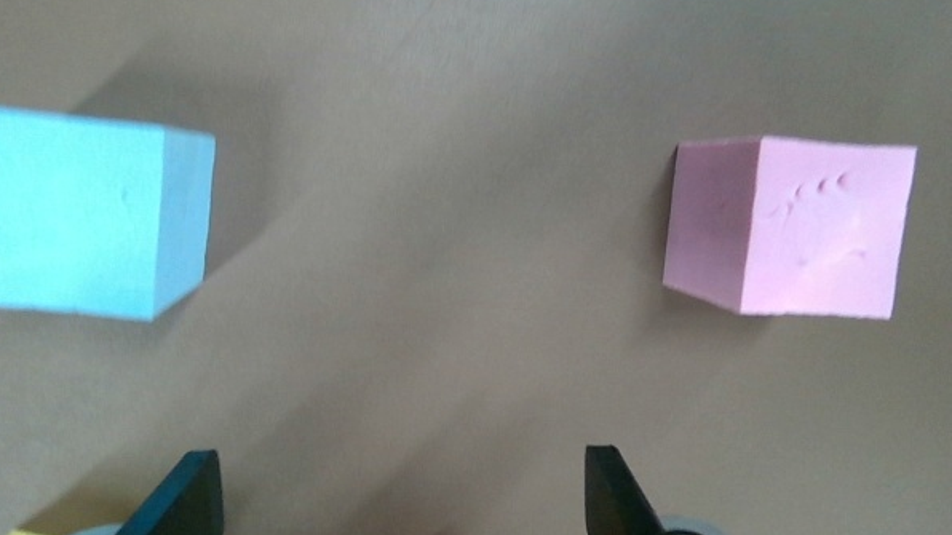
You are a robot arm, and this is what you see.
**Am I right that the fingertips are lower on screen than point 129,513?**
No

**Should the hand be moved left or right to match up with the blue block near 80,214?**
Left

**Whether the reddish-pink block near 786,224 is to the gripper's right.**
Yes

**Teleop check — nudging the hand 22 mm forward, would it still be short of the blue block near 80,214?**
Yes

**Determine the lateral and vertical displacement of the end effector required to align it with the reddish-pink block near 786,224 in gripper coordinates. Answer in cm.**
Right by 13.1 cm and up by 5.7 cm

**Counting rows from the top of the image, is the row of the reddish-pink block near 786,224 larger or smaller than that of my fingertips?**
Smaller

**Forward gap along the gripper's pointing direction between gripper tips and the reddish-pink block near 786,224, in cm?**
About 5.6 cm

